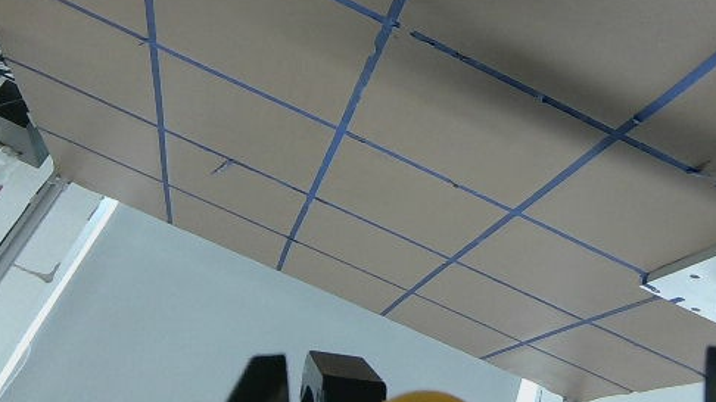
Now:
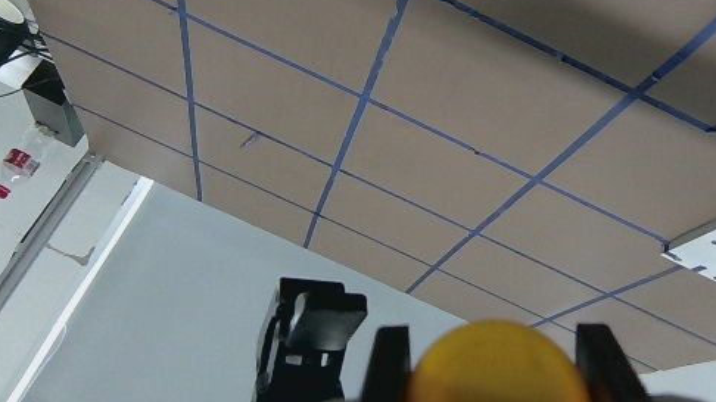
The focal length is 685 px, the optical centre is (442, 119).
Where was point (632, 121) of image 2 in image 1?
[613, 160]
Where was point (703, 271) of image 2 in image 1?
[681, 302]
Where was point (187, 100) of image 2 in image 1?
[157, 127]
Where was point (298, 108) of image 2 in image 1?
[272, 138]
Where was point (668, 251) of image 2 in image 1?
[646, 282]
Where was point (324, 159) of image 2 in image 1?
[299, 187]
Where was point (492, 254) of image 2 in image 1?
[469, 280]
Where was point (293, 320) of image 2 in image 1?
moved
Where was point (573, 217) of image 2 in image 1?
[552, 248]
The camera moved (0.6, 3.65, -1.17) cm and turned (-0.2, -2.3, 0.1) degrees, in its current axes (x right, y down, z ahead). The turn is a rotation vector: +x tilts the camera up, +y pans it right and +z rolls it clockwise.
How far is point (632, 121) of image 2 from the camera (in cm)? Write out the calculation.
In image 1: (613, 160)
Lens distortion: small
With the camera's turn undone = (613, 160) rotated by (0.2, 2.3, -0.1) degrees = (643, 158)
Parallax in y = 158 - 121 = 37 px
Pixels from centre = 158 - 119 = 39 px
Depth = (focal length · move down - pixels from centre · move ahead) / parallax = (685 · 3.65 - 39 · (-1.17)) / 37 = (2500.25 - (-45.63)) / 37 = 2545.88 / 37 = 68.8 cm
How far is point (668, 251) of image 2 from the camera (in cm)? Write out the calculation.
In image 1: (646, 282)
Lens distortion: small
With the camera's turn undone = (646, 282) rotated by (0.2, 2.3, -0.1) degrees = (676, 281)
Parallax in y = 281 - 251 = 30 px
Pixels from centre = 281 - 119 = 162 px
Depth = (focal length · move down - pixels from centre · move ahead) / parallax = (685 · 3.65 - 162 · (-1.17)) / 30 = (2500.25 - (-189.54)) / 30 = 2689.79 / 30 = 89.7 cm
